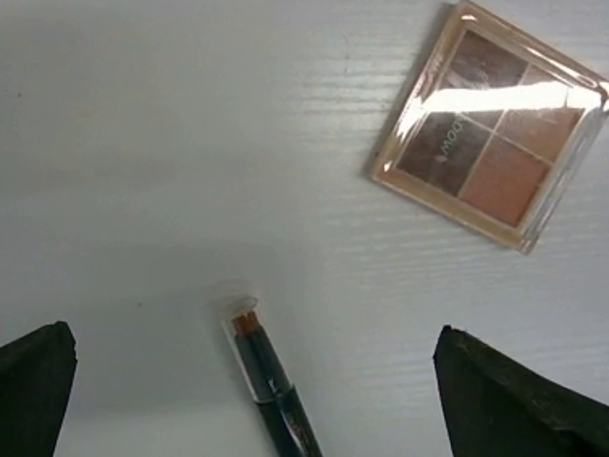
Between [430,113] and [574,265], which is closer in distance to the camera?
[430,113]

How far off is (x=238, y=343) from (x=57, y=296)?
69 millimetres

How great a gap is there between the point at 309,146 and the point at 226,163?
0.030 m

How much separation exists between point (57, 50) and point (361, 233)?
123mm

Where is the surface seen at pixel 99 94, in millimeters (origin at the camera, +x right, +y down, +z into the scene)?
(-70, -46, 216)

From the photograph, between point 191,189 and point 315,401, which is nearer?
point 191,189

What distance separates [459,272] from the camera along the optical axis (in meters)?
0.244

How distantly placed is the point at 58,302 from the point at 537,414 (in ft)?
0.607

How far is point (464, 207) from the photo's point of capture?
0.236 m

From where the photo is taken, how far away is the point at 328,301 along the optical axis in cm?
24.0

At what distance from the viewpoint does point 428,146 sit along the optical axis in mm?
229

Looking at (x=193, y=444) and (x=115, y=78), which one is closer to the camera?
(x=115, y=78)

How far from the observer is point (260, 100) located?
0.223 meters

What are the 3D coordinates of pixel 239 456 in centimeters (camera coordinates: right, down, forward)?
(-2.6, 9.1, 24.9)

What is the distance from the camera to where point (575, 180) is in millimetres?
242

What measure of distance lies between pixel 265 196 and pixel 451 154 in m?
0.068

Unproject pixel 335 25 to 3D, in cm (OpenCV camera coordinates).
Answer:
(1.0, -7.0, 22.1)

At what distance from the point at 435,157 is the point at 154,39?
10.6 centimetres

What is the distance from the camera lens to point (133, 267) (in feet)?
0.752

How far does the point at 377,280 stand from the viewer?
0.791 feet

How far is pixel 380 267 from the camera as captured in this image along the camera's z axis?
240 mm
